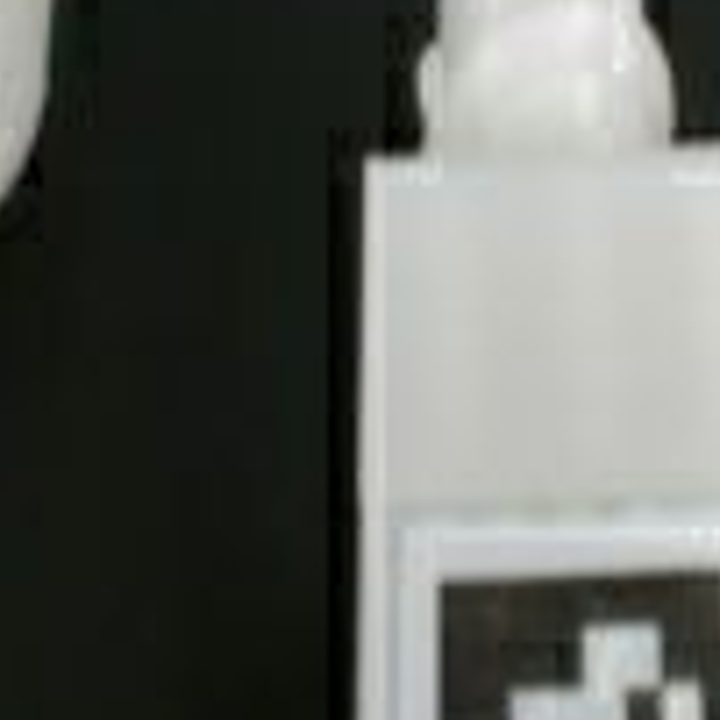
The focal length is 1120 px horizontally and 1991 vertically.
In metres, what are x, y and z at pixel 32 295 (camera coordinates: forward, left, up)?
(0.126, 0.034, 0.004)

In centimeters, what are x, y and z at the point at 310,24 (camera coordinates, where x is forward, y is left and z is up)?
(13.5, 0.6, 2.2)

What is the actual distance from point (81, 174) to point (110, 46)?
11mm

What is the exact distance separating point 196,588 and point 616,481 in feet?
0.181

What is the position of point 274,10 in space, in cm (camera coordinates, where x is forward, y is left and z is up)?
(13.6, 1.0, 2.3)

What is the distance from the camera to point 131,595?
11.2 centimetres

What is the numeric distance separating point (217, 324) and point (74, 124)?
0.078 feet

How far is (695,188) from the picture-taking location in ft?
0.240

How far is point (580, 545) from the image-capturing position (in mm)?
66

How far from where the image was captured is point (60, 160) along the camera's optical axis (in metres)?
0.132

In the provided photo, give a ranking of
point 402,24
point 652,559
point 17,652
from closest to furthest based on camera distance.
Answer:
point 652,559 → point 17,652 → point 402,24

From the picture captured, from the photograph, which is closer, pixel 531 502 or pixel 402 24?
pixel 531 502

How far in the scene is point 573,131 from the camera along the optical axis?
0.093 metres

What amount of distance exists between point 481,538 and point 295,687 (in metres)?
0.044

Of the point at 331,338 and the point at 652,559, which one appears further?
the point at 331,338

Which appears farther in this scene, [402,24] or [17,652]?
[402,24]

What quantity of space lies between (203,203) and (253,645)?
32 mm

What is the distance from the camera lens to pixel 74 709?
10.9 centimetres

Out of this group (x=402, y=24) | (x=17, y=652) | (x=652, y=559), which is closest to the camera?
(x=652, y=559)

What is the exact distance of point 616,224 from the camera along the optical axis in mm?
73

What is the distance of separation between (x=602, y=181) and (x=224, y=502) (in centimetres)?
5.2

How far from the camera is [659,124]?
0.322 ft

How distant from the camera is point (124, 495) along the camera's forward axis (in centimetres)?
11.6
